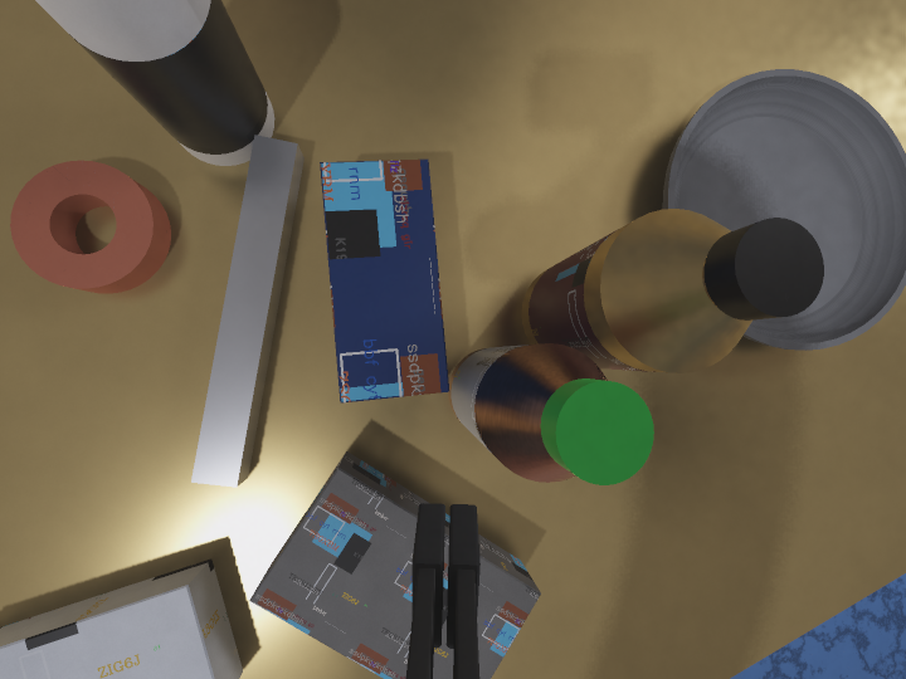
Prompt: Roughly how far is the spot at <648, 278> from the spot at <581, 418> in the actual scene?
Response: about 6.5 centimetres

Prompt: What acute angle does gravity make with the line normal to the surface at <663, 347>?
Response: about 56 degrees

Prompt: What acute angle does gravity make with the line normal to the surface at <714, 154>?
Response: about 0 degrees

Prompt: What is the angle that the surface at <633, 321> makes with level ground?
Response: about 56 degrees

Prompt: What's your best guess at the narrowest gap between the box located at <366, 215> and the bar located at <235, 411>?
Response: about 2.0 centimetres

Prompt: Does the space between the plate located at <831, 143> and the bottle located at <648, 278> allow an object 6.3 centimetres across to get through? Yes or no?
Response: no

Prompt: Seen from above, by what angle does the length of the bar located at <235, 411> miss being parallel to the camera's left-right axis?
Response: about 81 degrees

